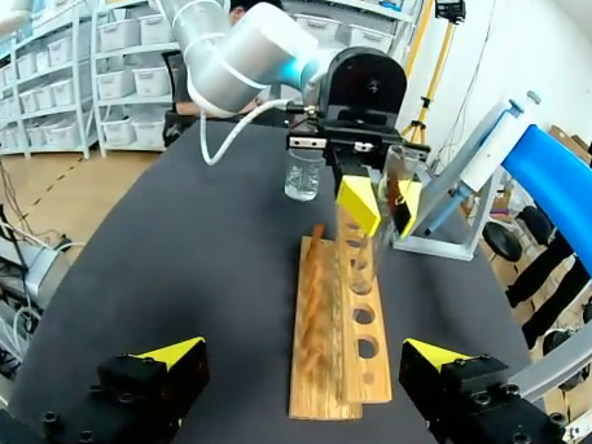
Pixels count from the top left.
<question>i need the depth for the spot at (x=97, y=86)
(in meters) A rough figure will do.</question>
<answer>1.59 meters from the camera.</answer>
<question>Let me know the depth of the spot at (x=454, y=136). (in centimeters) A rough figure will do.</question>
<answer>I'd estimate 226 centimeters.</answer>
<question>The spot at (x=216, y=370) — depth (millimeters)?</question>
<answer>Around 231 millimeters.</answer>
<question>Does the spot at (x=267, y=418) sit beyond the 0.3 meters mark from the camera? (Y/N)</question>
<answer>N</answer>
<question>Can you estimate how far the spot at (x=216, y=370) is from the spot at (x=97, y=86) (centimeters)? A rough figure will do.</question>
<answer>roughly 243 centimeters</answer>
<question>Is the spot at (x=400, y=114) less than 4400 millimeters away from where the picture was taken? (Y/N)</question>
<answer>Y</answer>
